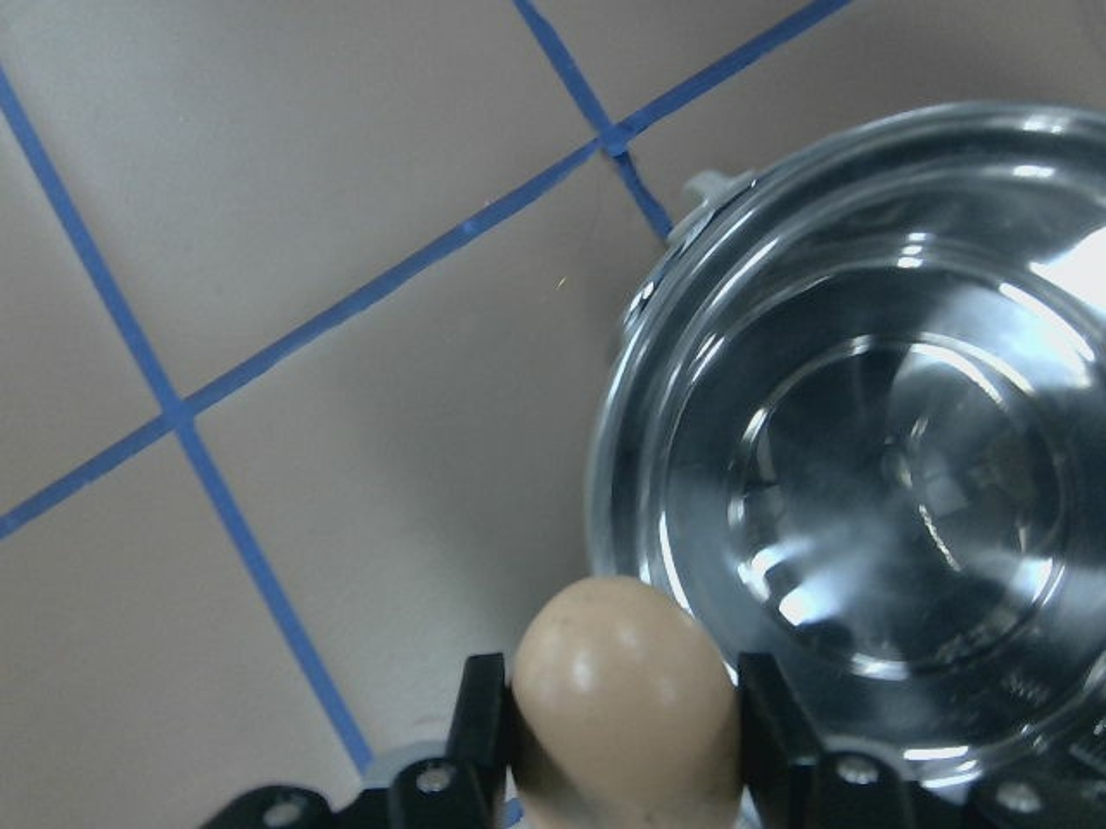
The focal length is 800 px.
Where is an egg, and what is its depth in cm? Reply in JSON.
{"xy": [624, 691], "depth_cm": 13.3}
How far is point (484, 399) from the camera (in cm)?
36.2
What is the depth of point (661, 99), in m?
0.363
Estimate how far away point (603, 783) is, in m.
0.129
